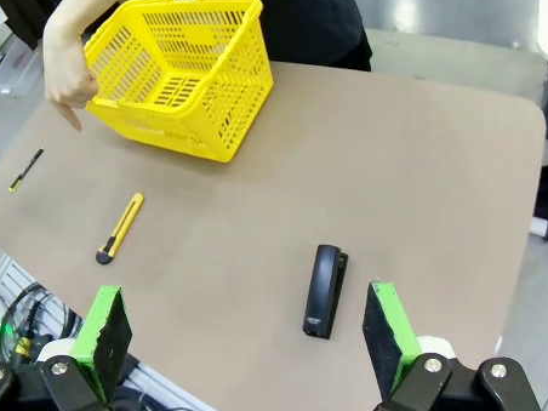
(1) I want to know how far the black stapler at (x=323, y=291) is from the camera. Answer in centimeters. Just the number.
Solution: 52.4
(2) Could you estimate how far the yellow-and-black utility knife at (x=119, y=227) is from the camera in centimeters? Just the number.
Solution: 76.4
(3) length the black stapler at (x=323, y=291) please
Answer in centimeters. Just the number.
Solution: 11.5
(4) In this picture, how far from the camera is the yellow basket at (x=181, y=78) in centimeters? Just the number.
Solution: 93.3
